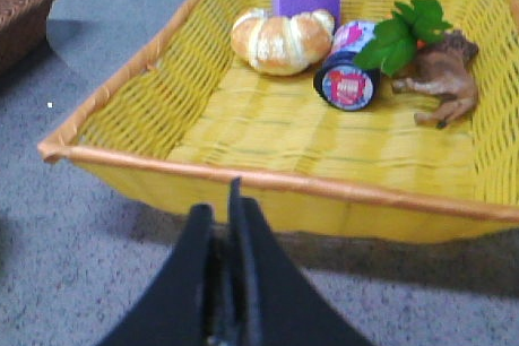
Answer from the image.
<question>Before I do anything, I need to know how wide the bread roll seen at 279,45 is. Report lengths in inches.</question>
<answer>I'd put it at 2.1 in.</answer>
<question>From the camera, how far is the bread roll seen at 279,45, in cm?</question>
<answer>Roughly 49.0 cm from the viewpoint.</answer>
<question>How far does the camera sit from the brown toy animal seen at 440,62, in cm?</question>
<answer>It's about 44.9 cm away.</answer>
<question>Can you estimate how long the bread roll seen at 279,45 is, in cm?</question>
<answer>About 9.2 cm.</answer>
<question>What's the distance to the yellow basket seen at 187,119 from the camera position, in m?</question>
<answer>0.461 m or so.</answer>
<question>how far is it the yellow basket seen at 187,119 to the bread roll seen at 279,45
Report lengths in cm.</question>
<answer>The distance is about 10.6 cm.</answer>
